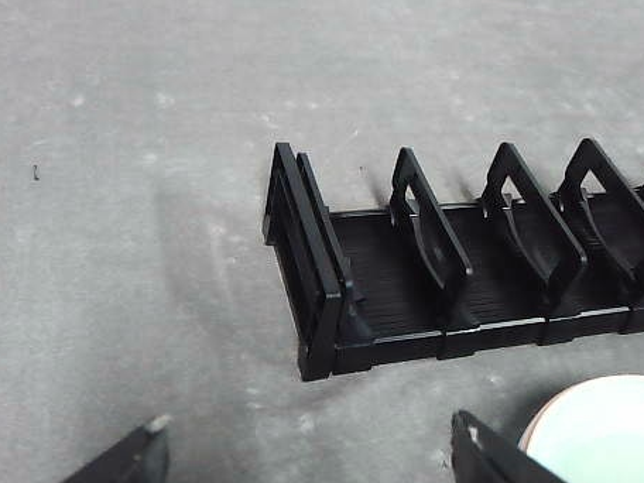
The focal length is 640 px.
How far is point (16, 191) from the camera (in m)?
0.43
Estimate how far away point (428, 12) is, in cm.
66.4
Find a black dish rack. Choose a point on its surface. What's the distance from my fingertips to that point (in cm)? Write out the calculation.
Where the fingertips would meet: pixel (316, 434), depth ≈ 12.3 cm
Black dish rack: pixel (415, 278), depth ≈ 41.8 cm
Ahead = object depth − fingertip depth = 41.8 − 12.3 = 29.5 cm
Right of the fingertips ≈ 6.7 cm
Down from the fingertips ≈ -3.1 cm
Total distance = √(ahead² + right² + down²) = √(29.5² + 6.7² + (-3.1)²) = 30.4 cm
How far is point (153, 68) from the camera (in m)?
0.53
